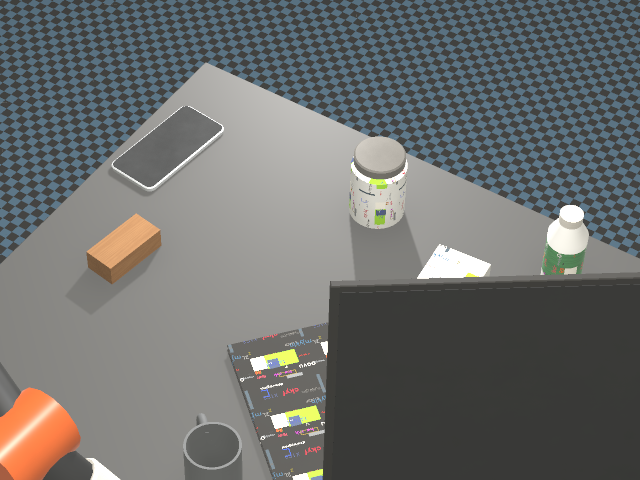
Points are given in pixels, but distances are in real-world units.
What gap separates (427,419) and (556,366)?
148 mm

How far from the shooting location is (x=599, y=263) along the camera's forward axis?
92.71 inches

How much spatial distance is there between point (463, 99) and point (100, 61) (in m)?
0.744

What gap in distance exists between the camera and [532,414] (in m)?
1.863

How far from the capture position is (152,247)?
234.5 cm

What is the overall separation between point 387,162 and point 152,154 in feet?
1.135

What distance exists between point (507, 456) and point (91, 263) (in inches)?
26.24

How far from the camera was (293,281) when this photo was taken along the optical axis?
91.47 inches

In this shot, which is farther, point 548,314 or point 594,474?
point 594,474

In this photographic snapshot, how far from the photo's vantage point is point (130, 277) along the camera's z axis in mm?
2322

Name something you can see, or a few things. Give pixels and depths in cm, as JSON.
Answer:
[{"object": "bottle", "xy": [566, 243], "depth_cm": 225.9}, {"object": "mug", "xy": [212, 451], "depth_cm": 208.9}]

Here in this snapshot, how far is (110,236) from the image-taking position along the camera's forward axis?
7.638 ft

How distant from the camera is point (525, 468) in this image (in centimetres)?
193.4

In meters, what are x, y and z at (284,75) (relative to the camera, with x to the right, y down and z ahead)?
(-0.072, -0.335, 3.678)

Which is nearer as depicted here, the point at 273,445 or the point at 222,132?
the point at 273,445

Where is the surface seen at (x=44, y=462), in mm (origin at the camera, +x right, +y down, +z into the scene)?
(-268, 217, 1761)

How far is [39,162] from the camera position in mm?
3496

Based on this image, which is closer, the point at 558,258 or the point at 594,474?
the point at 594,474
